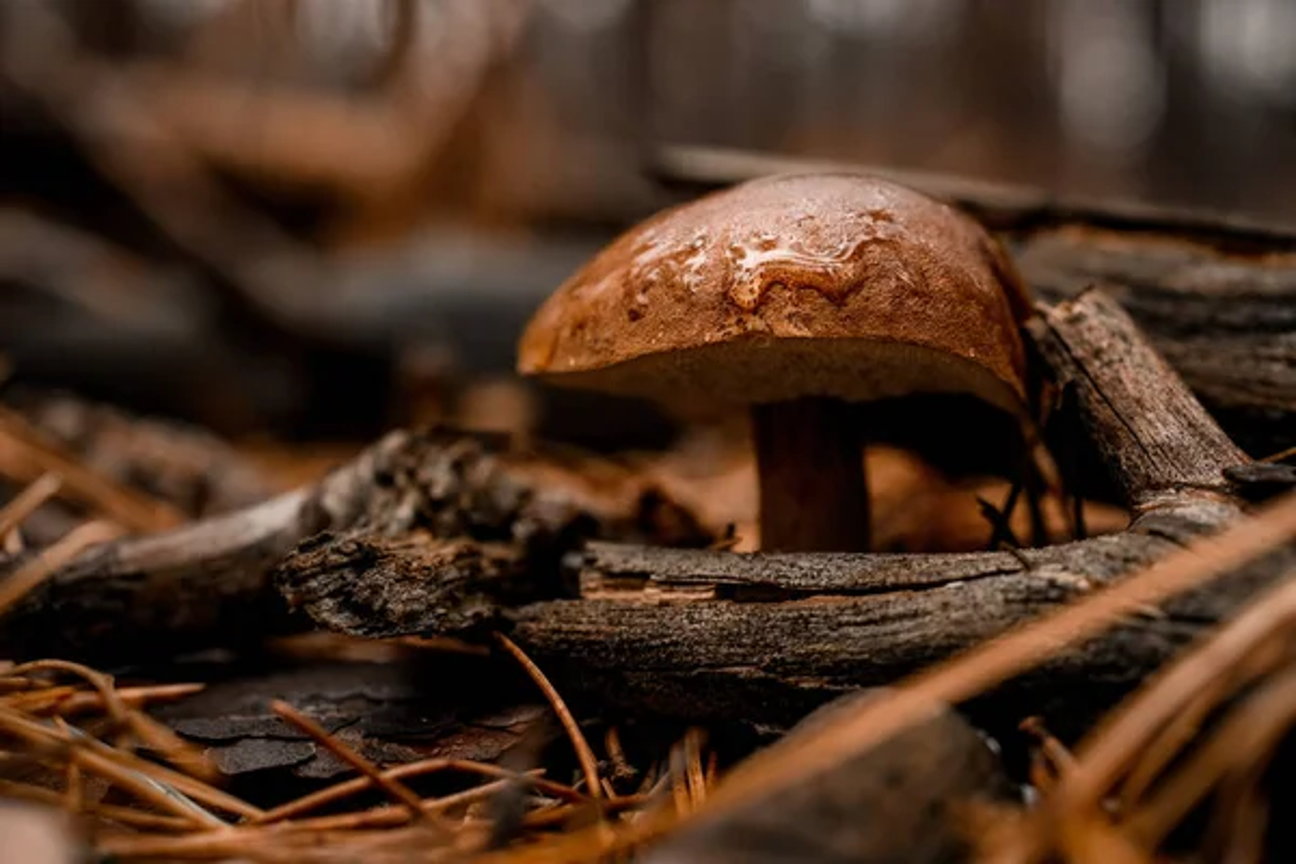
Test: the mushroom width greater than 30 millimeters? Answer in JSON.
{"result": true}
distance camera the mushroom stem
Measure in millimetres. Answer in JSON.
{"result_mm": 193}
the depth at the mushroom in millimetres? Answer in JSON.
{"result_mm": 156}
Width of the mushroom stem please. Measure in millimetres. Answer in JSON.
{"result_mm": 15}
